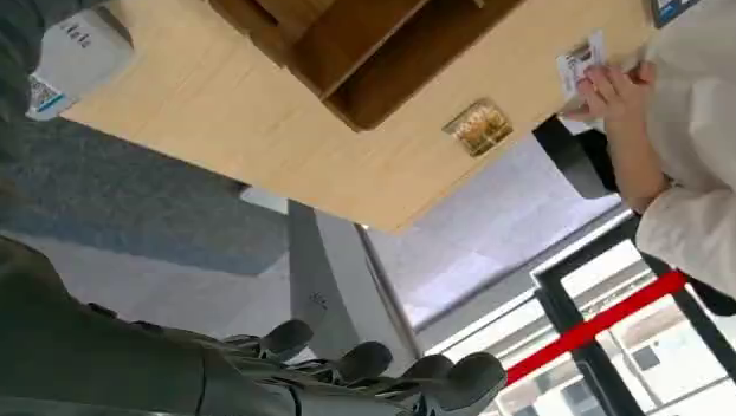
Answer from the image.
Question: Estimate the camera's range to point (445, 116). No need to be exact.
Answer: 56 centimeters

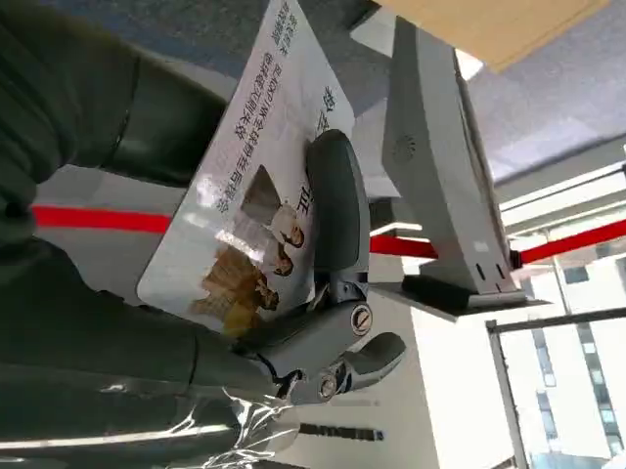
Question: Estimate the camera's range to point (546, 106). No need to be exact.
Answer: 219 centimeters

